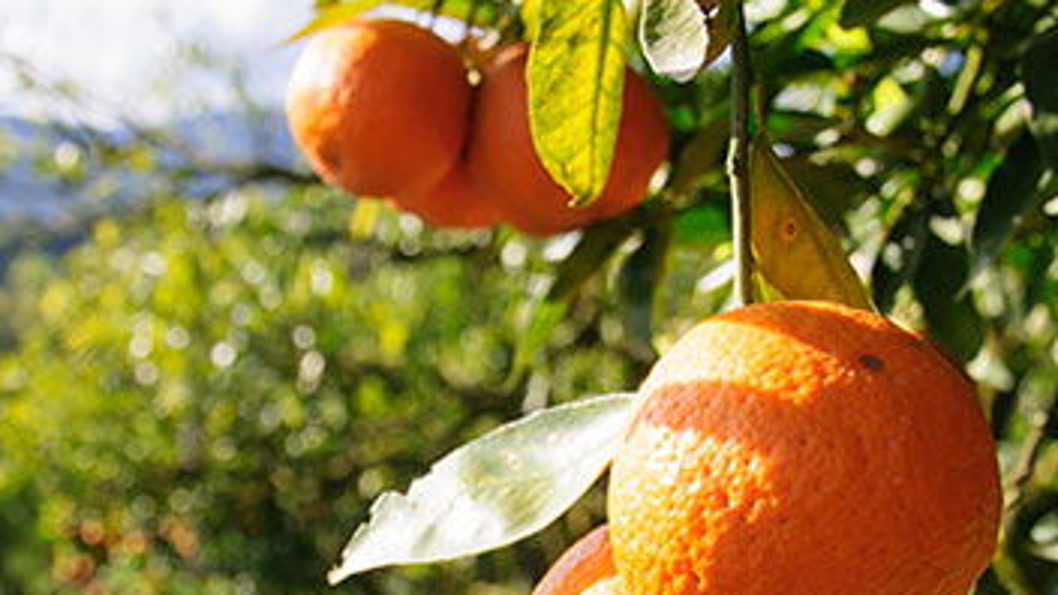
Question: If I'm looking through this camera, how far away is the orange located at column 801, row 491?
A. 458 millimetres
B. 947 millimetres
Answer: A

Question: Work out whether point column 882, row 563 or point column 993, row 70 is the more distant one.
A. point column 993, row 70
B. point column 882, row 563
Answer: A

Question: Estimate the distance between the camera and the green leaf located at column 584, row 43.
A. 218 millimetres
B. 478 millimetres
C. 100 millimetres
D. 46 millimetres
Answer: B

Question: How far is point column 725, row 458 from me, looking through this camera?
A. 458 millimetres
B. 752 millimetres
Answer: A

